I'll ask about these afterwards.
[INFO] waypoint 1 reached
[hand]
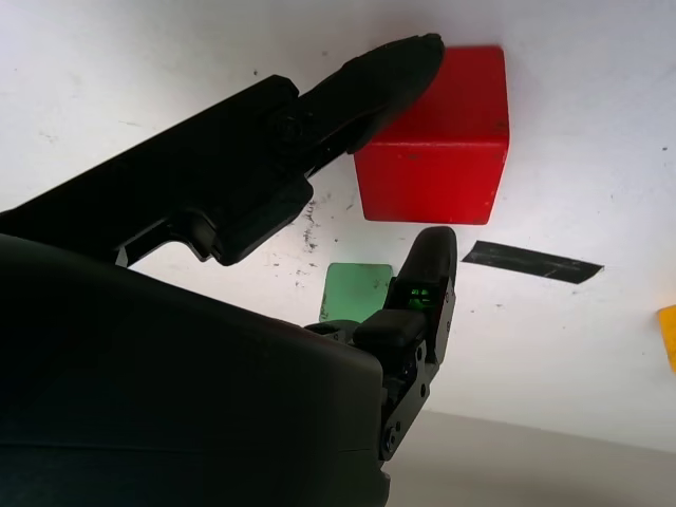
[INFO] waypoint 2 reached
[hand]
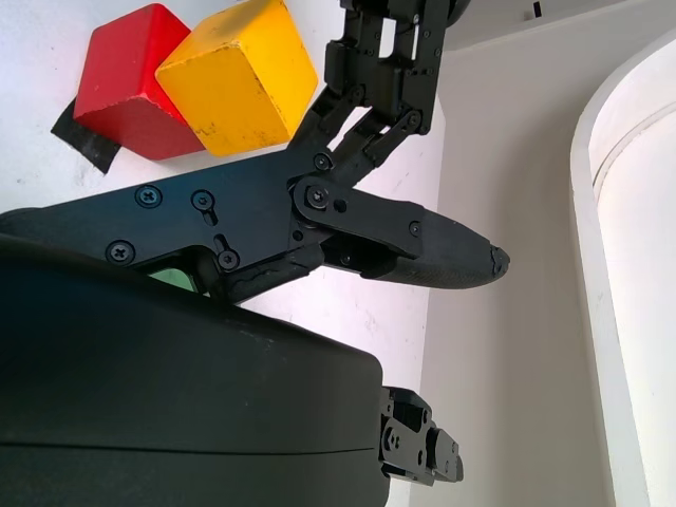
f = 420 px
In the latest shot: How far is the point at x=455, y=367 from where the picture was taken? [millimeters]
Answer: 889 millimetres
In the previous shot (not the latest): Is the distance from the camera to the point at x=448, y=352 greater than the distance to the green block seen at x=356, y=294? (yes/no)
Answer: yes
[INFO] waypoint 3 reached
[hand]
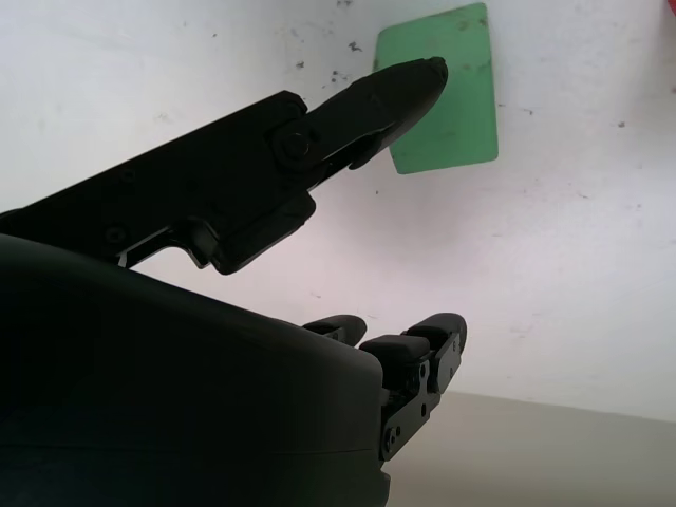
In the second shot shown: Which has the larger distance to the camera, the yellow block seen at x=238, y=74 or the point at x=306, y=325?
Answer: the point at x=306, y=325
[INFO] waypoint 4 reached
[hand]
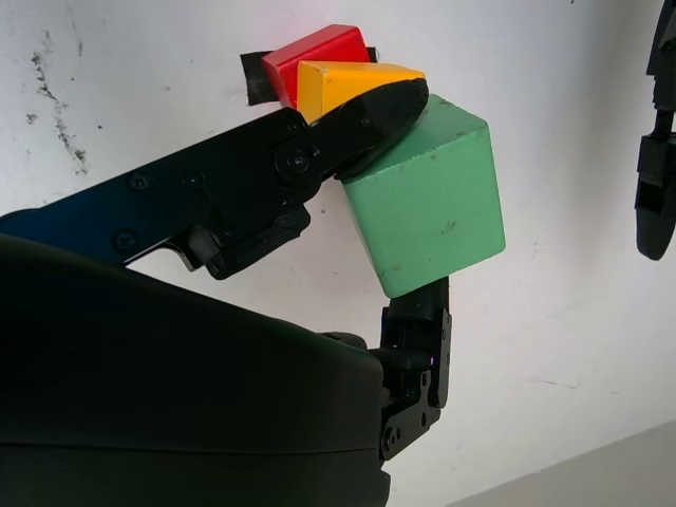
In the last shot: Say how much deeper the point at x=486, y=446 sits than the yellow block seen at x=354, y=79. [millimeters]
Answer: 395 millimetres
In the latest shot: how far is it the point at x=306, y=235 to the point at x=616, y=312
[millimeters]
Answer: 425 millimetres
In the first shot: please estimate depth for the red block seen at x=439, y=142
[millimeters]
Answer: 133 millimetres
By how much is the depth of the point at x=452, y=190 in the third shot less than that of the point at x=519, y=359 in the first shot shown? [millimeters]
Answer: 174 millimetres
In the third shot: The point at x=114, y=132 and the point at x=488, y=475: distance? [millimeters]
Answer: 847 millimetres
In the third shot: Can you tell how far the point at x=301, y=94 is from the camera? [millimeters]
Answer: 232 millimetres
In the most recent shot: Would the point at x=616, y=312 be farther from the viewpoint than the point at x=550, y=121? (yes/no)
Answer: yes
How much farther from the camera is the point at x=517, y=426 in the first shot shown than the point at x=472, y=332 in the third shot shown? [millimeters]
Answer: 349 millimetres
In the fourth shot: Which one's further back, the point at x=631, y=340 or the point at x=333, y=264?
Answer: the point at x=631, y=340
